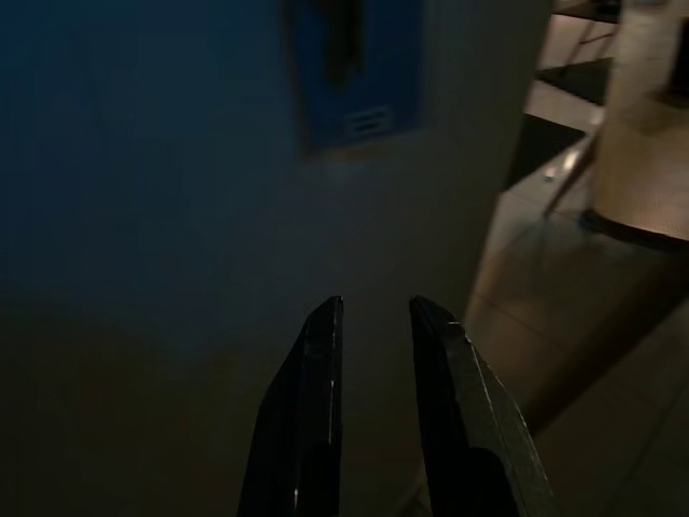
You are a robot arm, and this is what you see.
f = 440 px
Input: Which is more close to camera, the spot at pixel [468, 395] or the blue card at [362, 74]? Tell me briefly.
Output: The closer one is the spot at pixel [468, 395].
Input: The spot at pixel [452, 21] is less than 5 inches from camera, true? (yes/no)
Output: no
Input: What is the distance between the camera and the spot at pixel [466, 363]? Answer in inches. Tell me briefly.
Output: It's about 3.2 inches away.
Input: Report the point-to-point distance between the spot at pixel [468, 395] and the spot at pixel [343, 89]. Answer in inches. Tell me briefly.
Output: About 5.5 inches.
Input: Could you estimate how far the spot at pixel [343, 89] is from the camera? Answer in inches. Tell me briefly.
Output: Close to 7.0 inches.
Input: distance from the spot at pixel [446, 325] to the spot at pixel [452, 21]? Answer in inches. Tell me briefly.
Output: It's about 7.1 inches.
